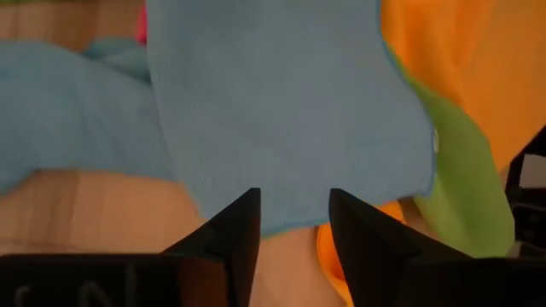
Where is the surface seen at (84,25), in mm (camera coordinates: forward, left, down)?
(198, 138, -95)

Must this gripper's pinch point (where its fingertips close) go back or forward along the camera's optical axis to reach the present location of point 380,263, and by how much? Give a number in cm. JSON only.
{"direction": "back", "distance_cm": 4.2}

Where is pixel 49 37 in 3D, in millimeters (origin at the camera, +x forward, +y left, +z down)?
(192, 159, -84)

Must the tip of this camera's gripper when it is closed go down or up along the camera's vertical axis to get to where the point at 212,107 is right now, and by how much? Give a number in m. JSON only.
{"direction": "up", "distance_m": 0.052}

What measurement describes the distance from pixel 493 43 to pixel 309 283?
0.319 m

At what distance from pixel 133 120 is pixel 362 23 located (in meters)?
0.191

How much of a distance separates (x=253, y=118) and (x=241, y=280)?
13.9 centimetres

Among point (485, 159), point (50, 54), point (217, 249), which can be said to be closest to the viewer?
point (217, 249)

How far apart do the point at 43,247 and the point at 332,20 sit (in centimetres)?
27.7

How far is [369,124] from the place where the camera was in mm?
214

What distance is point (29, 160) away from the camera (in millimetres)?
181

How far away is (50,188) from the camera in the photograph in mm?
199

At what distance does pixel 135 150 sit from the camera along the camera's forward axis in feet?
0.626

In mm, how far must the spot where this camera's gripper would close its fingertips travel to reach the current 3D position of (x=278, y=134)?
98

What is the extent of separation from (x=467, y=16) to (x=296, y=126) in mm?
232

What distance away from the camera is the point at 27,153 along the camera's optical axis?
180 millimetres

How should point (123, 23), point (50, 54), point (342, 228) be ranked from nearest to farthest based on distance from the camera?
point (342, 228)
point (50, 54)
point (123, 23)

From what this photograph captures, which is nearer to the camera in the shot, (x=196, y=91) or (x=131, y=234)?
(x=196, y=91)

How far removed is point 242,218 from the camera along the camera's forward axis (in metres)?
0.077

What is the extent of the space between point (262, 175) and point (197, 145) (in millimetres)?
53

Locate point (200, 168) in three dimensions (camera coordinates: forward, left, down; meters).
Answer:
(0.203, 0.054, 0.009)

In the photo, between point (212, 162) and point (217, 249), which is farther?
point (212, 162)

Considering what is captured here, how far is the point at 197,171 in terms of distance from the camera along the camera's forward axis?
0.204 m

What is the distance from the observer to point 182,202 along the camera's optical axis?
0.225 m

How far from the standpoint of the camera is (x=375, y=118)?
0.214m

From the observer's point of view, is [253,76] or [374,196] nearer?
[253,76]

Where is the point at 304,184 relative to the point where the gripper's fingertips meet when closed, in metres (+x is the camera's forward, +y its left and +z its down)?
(0.113, -0.014, 0.004)
